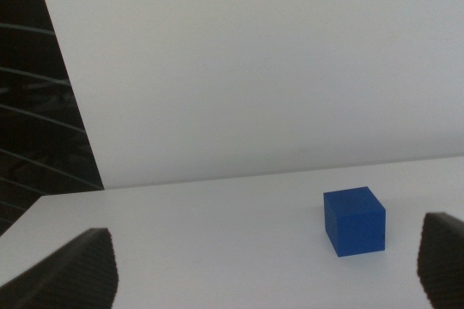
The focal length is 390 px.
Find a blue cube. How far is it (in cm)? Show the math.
Position in the image: (355, 210)
Opposite edges: (351, 189), (360, 253)
Apparent size = √((360 − 351)² + (253 − 189)²) = 65 px
True size ≈ 6.9 cm
Depth = focal length × true size / apparent size = 390 × 6.9 / 65 = 41.4 cm
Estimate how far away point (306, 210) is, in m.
0.49
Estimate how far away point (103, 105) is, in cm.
58.1
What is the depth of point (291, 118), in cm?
59.3
